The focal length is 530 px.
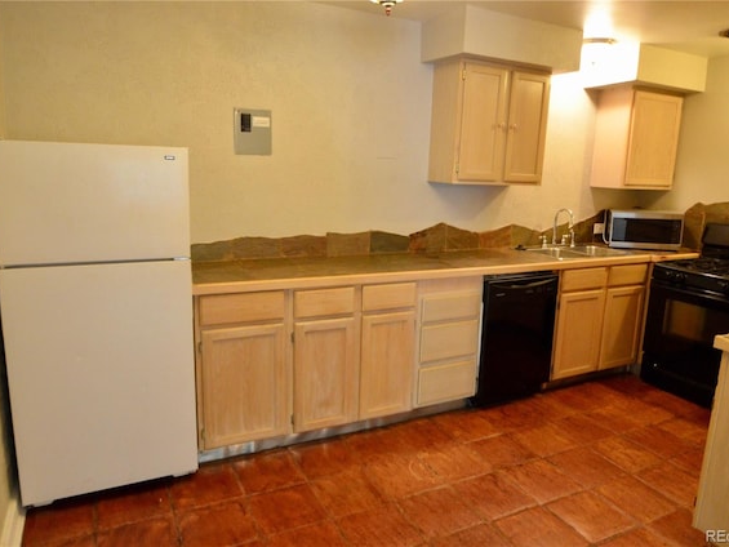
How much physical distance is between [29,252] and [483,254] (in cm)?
260

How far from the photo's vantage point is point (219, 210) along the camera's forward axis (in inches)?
116

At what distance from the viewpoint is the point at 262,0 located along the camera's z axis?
286 cm

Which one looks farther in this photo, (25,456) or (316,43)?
(316,43)

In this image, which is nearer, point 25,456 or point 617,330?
point 25,456

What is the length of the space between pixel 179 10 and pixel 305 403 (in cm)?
210

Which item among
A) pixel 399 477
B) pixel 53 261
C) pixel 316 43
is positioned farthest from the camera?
pixel 316 43

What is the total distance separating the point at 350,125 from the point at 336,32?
0.53 metres

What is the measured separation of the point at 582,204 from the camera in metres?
4.26

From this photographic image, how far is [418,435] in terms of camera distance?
297 cm

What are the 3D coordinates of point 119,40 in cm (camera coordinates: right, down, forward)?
(-119, -114, 261)

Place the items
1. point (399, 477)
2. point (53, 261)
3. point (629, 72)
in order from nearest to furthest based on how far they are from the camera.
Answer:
point (53, 261), point (399, 477), point (629, 72)

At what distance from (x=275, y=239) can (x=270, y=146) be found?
0.53 m

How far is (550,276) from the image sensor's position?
331 cm

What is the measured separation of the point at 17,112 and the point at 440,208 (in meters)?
2.43

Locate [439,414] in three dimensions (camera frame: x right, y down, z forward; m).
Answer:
(0.46, 0.86, 3.21)

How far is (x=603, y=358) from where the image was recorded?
3730mm

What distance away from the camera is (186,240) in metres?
2.25

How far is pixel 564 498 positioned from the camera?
2.42 meters

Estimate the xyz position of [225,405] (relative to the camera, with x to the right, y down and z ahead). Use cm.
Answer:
(-67, 63, 255)

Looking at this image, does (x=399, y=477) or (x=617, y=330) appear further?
(x=617, y=330)

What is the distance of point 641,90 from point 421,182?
1903 millimetres

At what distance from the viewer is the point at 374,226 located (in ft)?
11.1
